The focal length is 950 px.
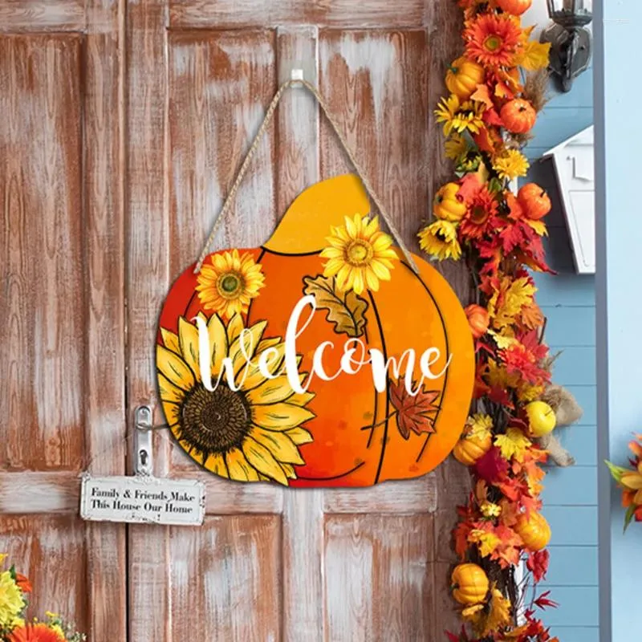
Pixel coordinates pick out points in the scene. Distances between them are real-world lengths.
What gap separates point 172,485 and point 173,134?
2.91ft

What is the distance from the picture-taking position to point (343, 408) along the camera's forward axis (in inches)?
93.0

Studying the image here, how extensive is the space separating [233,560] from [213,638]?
21cm

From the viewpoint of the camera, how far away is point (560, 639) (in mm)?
2469

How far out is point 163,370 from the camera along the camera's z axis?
240 cm

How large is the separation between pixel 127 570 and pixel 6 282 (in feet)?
2.61

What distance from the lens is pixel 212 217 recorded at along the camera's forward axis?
7.94 ft

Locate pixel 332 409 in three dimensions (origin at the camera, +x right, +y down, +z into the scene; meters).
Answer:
(0.03, 0.22, 2.37)

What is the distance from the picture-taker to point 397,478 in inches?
92.9

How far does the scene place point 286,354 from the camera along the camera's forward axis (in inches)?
93.8

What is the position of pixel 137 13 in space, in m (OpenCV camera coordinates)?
(-0.46, -0.78, 2.41)

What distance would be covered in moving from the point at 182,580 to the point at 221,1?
1469 mm

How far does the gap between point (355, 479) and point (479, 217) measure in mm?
710

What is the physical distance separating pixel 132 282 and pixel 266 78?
620 mm

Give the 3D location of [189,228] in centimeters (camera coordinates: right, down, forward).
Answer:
(-33, -24, 242)

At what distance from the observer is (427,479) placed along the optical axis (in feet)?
7.78

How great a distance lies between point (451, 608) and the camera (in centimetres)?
238

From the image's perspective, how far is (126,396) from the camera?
242 cm
